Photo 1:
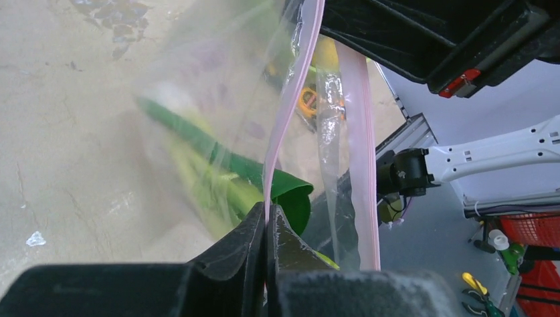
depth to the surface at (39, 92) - 14.8 inches.
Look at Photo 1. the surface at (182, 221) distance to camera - 16.8 inches.
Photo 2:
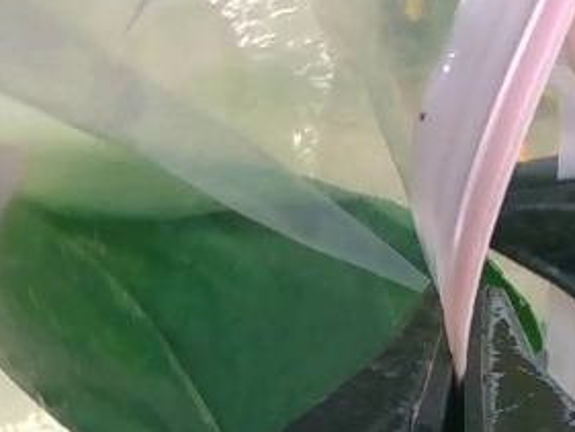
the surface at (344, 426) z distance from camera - 3.4 inches.
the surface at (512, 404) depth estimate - 3.5 inches.
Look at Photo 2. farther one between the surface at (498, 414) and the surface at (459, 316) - The surface at (459, 316).
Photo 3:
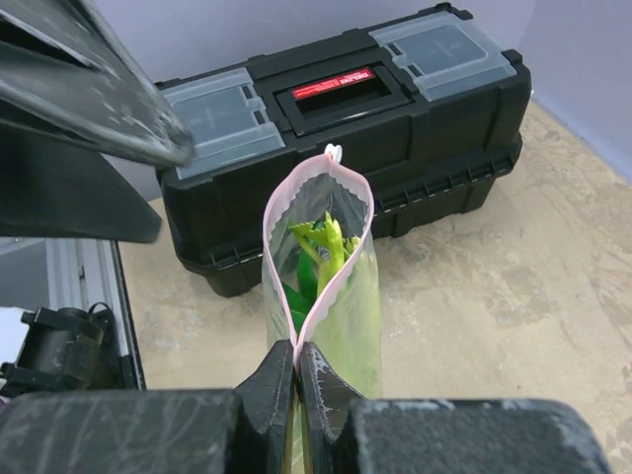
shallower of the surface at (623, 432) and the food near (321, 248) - The food near (321, 248).
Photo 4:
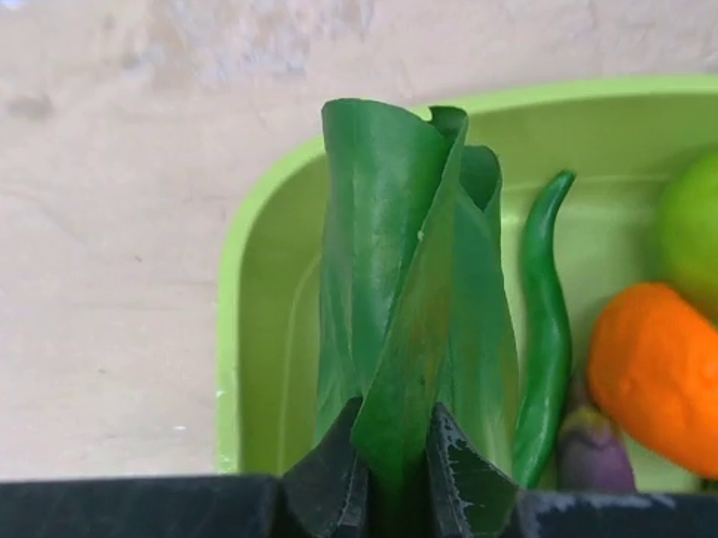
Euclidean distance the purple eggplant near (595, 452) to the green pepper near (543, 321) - 2.4 inches.
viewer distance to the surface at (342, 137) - 5.6 inches.
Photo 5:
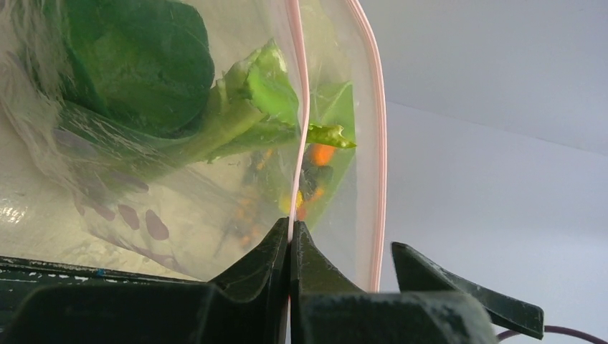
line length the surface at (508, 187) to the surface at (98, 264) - 37.5 inches.
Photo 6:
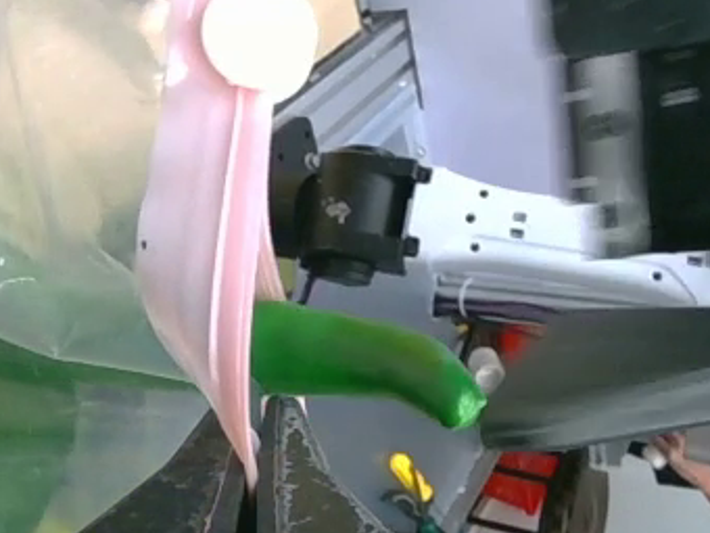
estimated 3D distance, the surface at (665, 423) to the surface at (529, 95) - 29.1 inches.
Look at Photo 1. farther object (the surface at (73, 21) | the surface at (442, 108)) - The surface at (442, 108).
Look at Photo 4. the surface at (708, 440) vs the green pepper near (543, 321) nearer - The surface at (708, 440).
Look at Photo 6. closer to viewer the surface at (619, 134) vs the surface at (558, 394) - The surface at (558, 394).
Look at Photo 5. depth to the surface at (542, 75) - 27.4 inches.
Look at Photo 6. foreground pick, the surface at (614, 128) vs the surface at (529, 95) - The surface at (614, 128).
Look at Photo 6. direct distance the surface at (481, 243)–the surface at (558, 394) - 17.0 inches.
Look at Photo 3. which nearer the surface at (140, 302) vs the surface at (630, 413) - The surface at (630, 413).
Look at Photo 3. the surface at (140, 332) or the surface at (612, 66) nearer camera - The surface at (140, 332).
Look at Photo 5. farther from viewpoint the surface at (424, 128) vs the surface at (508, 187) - The surface at (424, 128).
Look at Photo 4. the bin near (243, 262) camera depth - 9.5 inches.
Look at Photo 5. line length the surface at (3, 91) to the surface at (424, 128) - 38.0 inches.
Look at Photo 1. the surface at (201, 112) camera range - 19.1 inches.
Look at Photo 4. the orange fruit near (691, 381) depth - 9.1 inches.
